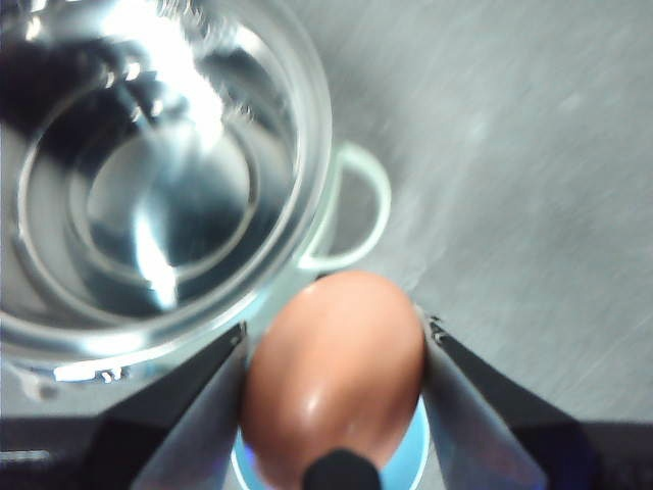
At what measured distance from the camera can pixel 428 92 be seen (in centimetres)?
39.1

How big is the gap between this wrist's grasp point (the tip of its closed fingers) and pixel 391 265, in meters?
0.230

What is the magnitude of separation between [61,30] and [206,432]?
0.914 ft

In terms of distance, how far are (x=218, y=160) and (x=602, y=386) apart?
1.086 feet

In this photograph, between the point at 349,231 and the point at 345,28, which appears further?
the point at 345,28

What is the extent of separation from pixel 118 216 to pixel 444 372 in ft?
0.969

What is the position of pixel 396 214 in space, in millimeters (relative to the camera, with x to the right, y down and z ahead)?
(49, -23, 368)

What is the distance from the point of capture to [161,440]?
0.246 ft

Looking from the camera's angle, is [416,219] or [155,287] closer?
[155,287]

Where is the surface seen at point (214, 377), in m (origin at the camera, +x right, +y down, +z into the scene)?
(-0.025, 0.028, 0.097)

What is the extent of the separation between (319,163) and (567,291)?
0.775 feet

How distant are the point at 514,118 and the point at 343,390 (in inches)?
13.84

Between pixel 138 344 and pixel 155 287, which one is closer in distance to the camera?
pixel 138 344

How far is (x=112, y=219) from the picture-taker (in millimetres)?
332

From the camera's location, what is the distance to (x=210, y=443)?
98mm

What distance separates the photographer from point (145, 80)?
12.10 inches

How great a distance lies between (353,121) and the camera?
38.4 cm

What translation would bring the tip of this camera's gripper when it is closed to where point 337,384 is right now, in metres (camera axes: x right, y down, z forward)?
(0.001, 0.004, -0.035)

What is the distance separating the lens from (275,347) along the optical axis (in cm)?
11.0

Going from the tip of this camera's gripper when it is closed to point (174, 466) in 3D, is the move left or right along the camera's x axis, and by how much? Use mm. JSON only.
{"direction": "left", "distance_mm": 28}

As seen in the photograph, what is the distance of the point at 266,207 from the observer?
32.3 cm

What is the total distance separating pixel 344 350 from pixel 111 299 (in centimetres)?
25.6

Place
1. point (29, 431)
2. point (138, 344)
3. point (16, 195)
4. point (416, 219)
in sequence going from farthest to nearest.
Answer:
point (416, 219) → point (16, 195) → point (138, 344) → point (29, 431)

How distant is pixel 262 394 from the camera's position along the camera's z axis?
104 millimetres

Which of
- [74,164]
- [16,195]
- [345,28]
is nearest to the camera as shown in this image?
[16,195]

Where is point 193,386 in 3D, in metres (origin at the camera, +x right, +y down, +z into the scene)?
(-0.028, 0.028, 0.091)

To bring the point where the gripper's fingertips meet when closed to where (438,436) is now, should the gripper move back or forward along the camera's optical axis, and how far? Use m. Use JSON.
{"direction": "back", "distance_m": 0.023}
